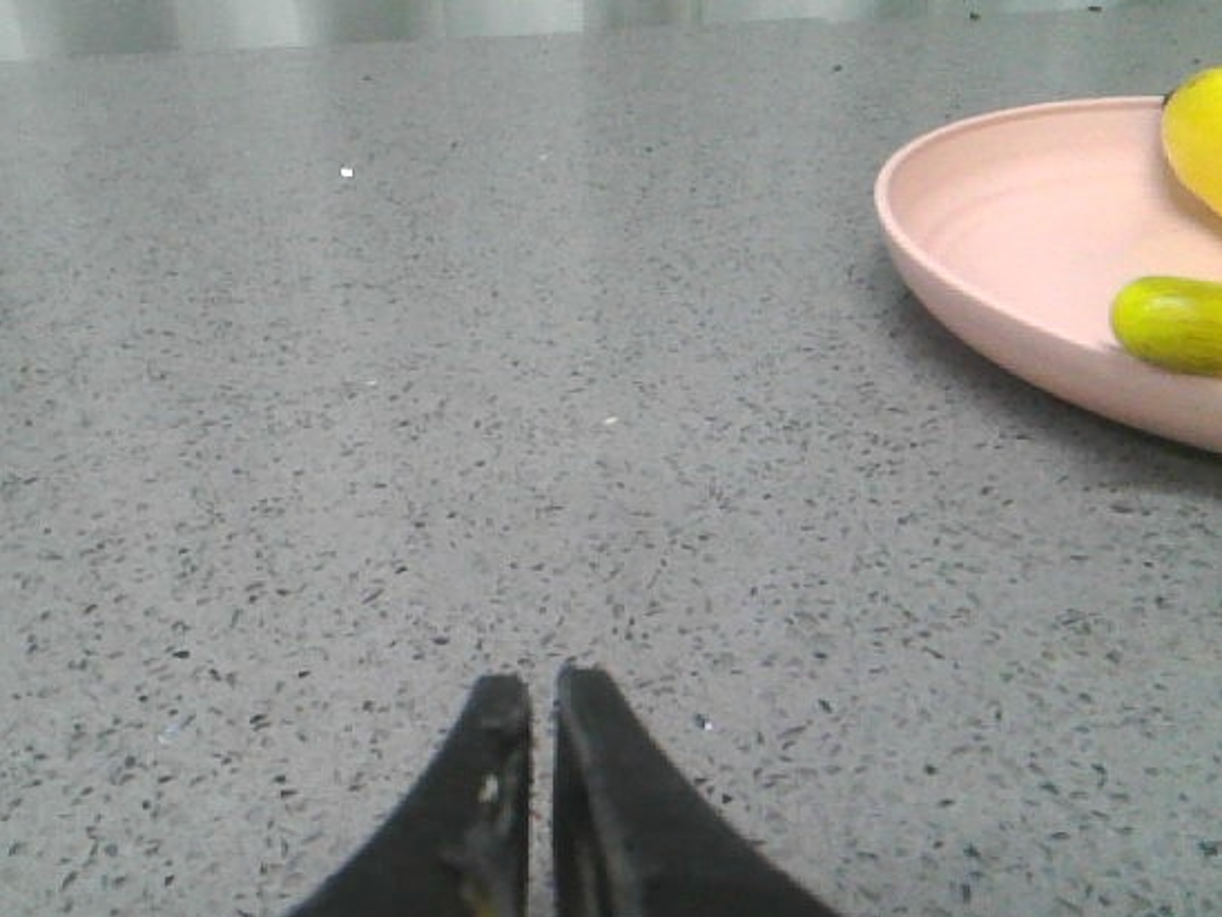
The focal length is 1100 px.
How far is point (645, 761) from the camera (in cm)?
9.1
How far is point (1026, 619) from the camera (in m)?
0.20
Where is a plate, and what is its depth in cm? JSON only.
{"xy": [1017, 213], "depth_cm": 33.6}
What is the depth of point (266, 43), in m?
0.60
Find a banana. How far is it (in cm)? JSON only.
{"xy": [1207, 112], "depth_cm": 31.2}
